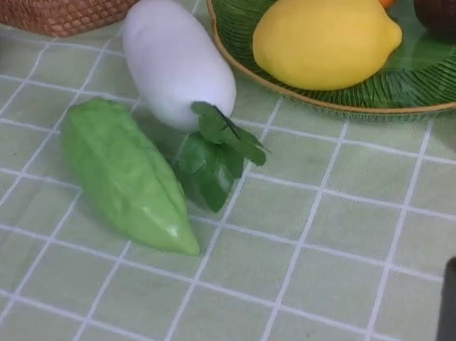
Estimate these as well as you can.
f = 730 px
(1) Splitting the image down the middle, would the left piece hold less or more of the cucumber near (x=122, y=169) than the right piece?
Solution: More
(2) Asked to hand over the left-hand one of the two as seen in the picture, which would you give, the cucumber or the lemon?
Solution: The cucumber
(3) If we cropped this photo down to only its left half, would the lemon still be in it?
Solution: No
